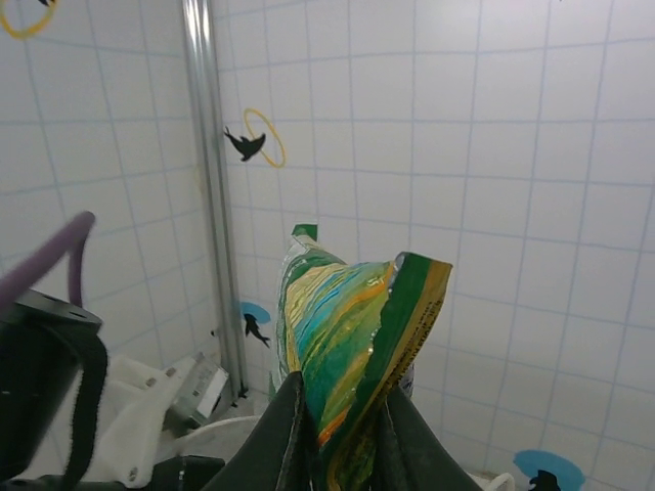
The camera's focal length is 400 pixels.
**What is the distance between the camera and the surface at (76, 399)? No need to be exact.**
about 16 cm

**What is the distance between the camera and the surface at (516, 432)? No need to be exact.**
about 58 cm

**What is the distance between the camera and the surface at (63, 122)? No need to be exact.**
about 48 cm

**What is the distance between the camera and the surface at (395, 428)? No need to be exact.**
about 7 cm

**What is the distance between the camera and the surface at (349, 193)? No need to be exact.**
about 60 cm

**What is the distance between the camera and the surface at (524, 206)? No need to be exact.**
about 49 cm

